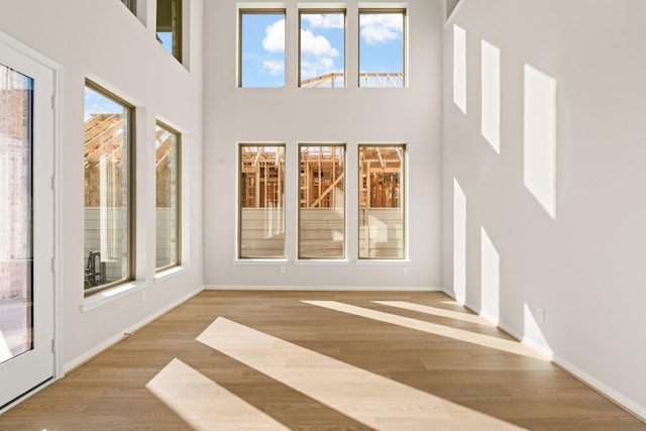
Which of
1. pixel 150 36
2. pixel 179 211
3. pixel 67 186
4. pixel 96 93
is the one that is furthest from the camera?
pixel 179 211

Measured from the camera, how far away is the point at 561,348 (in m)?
2.87

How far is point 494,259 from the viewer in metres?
3.99

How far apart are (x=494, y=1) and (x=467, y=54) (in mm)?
779

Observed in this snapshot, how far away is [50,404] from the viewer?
90.1 inches

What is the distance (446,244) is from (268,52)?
4.04m

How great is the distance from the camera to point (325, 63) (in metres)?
5.99

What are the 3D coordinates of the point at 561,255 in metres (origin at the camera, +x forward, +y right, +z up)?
(2.87, 1.81, -0.31)

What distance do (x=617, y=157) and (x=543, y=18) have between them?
1479 millimetres

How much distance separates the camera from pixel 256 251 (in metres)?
5.98

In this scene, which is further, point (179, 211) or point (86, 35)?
point (179, 211)

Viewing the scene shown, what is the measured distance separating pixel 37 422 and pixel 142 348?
113 centimetres

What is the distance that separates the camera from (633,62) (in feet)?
7.25

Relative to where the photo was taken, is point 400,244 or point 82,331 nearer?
point 82,331

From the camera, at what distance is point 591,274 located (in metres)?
2.54

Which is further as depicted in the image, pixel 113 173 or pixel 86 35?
pixel 113 173

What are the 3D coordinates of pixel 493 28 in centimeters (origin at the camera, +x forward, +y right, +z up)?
(398, 179, 196)

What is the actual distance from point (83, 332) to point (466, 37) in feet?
16.8

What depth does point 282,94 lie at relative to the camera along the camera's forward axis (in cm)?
582

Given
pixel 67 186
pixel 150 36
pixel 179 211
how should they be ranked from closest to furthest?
pixel 67 186 → pixel 150 36 → pixel 179 211

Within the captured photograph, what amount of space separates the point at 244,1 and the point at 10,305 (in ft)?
17.3

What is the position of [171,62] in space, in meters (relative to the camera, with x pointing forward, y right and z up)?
(4.57, -1.84, 1.85)

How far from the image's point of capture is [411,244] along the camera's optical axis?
5.77 metres
